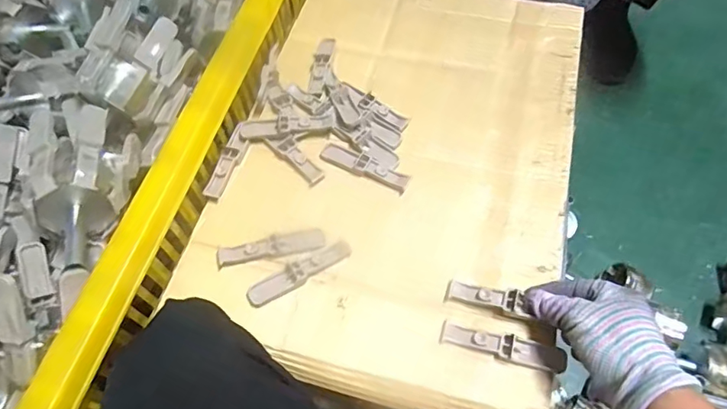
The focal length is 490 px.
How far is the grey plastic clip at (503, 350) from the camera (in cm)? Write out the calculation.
Edges: (441, 328), (567, 364)
True size ≈ 10.8 cm
Size in pixels = √((567 - 441)² + (364 - 328)²) = 131 px
Depth = focal length · true size / size in pixels = 490 · 10.8 / 131 = 40.4 cm
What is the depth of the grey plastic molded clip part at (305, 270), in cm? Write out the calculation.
Edges: (249, 304), (347, 243)
True size ≈ 10.5 cm
Size in pixels = √((347 - 249)² + (304 - 243)²) = 115 px
Depth = focal length · true size / size in pixels = 490 · 10.5 / 115 = 44.7 cm
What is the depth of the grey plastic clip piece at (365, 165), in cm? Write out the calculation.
Edges: (323, 149), (407, 184)
True size ≈ 9.3 cm
Size in pixels = √((407 - 323)² + (184 - 149)²) = 91 px
Depth = focal length · true size / size in pixels = 490 · 9.3 / 91 = 50.1 cm
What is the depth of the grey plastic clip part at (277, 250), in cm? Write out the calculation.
Edges: (216, 256), (325, 237)
True size ≈ 10.4 cm
Size in pixels = √((325 - 216)² + (256 - 237)²) = 111 px
Depth = focal length · true size / size in pixels = 490 · 10.4 / 111 = 45.9 cm
